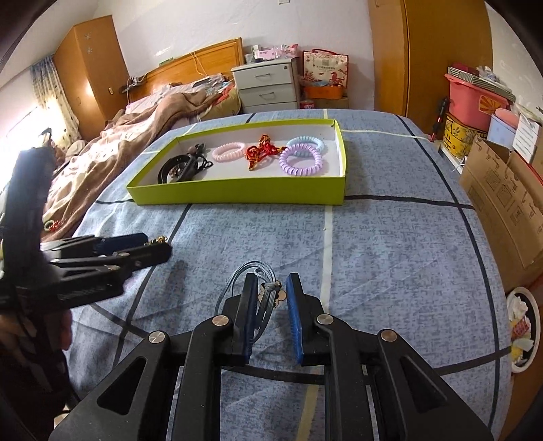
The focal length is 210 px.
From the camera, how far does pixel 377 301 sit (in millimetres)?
126

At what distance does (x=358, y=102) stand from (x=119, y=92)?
2.458 meters

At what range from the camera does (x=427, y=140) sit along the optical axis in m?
0.256

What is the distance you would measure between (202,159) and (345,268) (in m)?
0.264

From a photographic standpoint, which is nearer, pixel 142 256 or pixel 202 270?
pixel 142 256

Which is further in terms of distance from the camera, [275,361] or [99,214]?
[99,214]

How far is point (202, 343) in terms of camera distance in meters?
0.064

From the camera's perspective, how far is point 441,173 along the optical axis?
0.197 metres

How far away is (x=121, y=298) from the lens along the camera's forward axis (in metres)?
0.155

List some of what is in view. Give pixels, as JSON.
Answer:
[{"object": "pale blue cord necklace", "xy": [266, 296]}]

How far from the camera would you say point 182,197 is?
0.741 feet

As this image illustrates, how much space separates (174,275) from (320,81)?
64.97 inches

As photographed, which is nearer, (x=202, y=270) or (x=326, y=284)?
(x=326, y=284)

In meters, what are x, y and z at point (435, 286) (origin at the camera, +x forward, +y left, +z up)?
(0.119, -0.127, -0.045)

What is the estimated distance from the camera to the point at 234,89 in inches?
47.91

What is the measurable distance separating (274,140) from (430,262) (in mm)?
267

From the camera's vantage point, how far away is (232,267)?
0.549ft

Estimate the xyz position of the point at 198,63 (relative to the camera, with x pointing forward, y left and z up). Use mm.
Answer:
(1339, 637, 1453)
